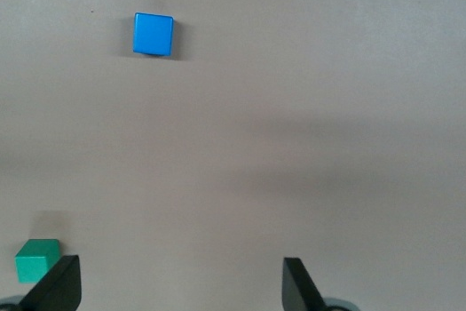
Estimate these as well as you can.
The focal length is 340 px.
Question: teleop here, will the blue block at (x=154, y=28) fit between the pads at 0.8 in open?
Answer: no

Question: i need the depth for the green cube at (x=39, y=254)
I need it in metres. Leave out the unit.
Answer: 0.530

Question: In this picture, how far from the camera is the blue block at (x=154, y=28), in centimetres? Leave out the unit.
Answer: 44.3

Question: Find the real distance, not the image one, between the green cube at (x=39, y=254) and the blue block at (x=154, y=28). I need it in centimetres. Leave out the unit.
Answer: 38.4

